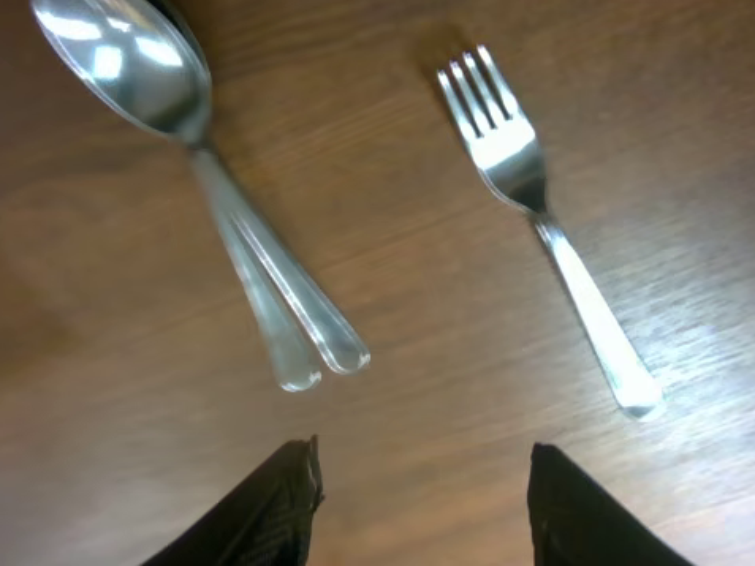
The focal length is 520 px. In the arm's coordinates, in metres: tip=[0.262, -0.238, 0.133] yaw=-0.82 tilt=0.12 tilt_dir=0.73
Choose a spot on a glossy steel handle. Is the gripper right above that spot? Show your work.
Glossy steel handle: pixel (637, 391)
Spot straight below the gripper: (417, 258)
Error right in the image ≈ 0.108 m
Error up in the image ≈ -0.066 m
Image right, in the arm's axes = (cos(yaw), sin(yaw)) = (cos(-0.82), sin(-0.82)) = (0.682, -0.731)
Image up, in the arm's axes = (-sin(yaw), cos(yaw)) = (0.731, 0.682)
Move = error right × image right + error up × image up = 0.108 × (0.682, -0.731) + (-0.066) × (0.731, 0.682) = (0.025, -0.124) m
Goal = tip + move = (0.262, -0.238) + (0.025, -0.124) = (0.287, -0.362) m
Distance to move = √(0.025² + (-0.124)²) = 0.126 m
Lined up (within 0.02 m)? 0.126 ≥ 0.02, so no
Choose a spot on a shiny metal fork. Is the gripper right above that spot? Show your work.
Shiny metal fork: pixel (493, 124)
Spot straight below the gripper: (417, 258)
Error right in the image ≈ 0.031 m
Error up in the image ≈ 0.059 m
Image right, in the arm's axes = (cos(yaw), sin(yaw)) = (cos(-0.82), sin(-0.82)) = (0.682, -0.731)
Image up, in the arm's axes = (-sin(yaw), cos(yaw)) = (0.731, 0.682)
Move = error right × image right + error up × image up = 0.031 × (0.682, -0.731) + 0.059 × (0.731, 0.682) = (0.064, 0.018) m
Goal = tip + move = (0.262, -0.238) + (0.064, 0.018) = (0.326, -0.220) m
Distance to move = √(0.064² + 0.018²) = 0.066 m
Lined up (within 0.02 m)? 0.066 ≥ 0.02, so no
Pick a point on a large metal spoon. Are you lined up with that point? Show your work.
Large metal spoon: pixel (130, 54)
Spot straight below the gripper: (417, 258)
Error right in the image ≈ -0.108 m
Error up in the image ≈ 0.083 m
Image right, in the arm's axes = (cos(yaw), sin(yaw)) = (cos(-0.82), sin(-0.82)) = (0.682, -0.731)
Image up, in the arm's axes = (-sin(yaw), cos(yaw)) = (0.731, 0.682)
Move = error right × image right + error up × image up = -0.108 × (0.682, -0.731) + 0.083 × (0.731, 0.682) = (-0.013, 0.136) m
Goal = tip + move = (0.262, -0.238) + (-0.013, 0.136) = (0.249, -0.102) m
Distance to move = √((-0.013)² + 0.136²) = 0.137 m
Lined up (within 0.02 m)? 0.137 ≥ 0.02, so no
